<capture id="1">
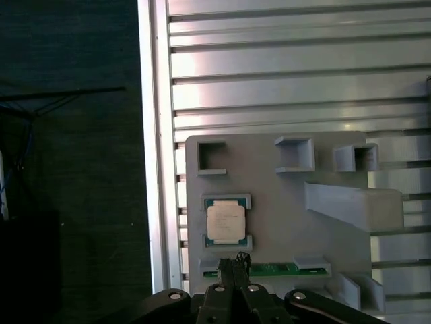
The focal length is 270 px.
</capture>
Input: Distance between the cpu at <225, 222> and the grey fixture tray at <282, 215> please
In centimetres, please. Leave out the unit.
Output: 7.0
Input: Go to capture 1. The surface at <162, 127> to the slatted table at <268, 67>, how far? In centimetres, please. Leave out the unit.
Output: 15.1
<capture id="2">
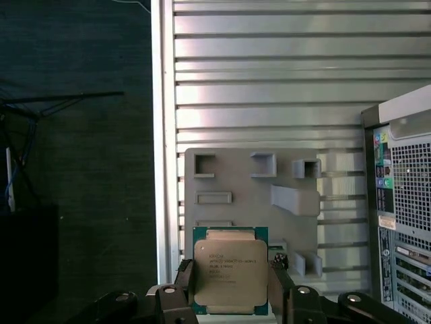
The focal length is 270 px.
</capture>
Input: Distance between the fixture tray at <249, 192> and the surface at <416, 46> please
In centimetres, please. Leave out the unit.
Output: 38.6
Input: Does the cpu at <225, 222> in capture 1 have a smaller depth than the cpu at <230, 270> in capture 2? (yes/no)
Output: No.
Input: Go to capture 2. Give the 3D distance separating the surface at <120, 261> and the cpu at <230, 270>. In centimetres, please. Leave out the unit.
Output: 124.6
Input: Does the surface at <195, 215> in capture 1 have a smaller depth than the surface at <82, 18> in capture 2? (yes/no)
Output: Yes.
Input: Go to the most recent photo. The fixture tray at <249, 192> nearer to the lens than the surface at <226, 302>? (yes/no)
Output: No.
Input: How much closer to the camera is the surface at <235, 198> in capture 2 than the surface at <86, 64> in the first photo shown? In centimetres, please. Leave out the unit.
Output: 75.7
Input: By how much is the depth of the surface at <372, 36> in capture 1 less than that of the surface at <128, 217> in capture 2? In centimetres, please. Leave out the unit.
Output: 92.6
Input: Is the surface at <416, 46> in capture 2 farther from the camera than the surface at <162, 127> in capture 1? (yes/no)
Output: Yes.
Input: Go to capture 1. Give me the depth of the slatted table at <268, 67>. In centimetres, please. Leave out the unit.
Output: 32.9
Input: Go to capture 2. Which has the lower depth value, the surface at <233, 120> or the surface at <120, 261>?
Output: surface at <233, 120>
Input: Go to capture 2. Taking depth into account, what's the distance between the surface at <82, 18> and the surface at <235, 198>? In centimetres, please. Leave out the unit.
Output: 133.3
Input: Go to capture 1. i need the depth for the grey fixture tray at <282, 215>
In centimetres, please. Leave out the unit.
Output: 31.8
